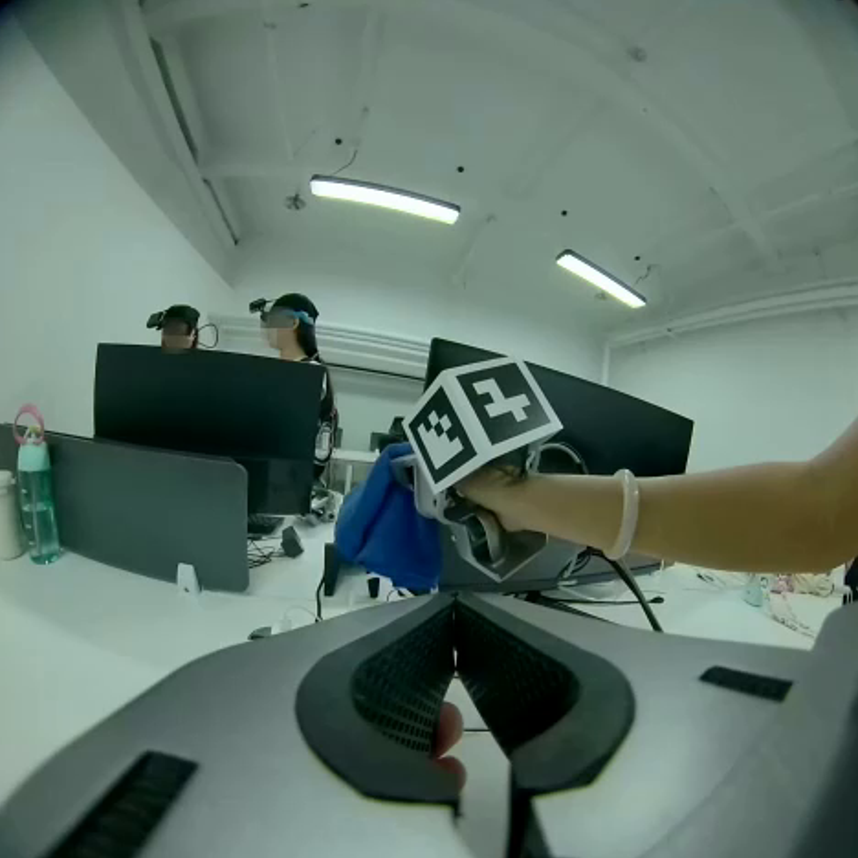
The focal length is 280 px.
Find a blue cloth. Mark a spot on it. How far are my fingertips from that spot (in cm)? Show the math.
Where the fingertips would meet: at (470, 588), depth ≈ 11.0 cm
Blue cloth: at (384, 536), depth ≈ 28.2 cm
Forward = object depth - fingertip depth = 28.2 - 11.0 = 17.2 cm
Right of the fingertips ≈ -7.9 cm
Down from the fingertips ≈ 2.6 cm
Total distance = √(forward² + right² + down²) = √(17.2² + (-7.9)² + 2.6²) = 19.1 cm
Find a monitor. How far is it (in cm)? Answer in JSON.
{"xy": [248, 407], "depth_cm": 53.0}
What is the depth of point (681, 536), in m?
0.144
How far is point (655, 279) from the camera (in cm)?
248.8
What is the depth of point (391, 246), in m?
2.682
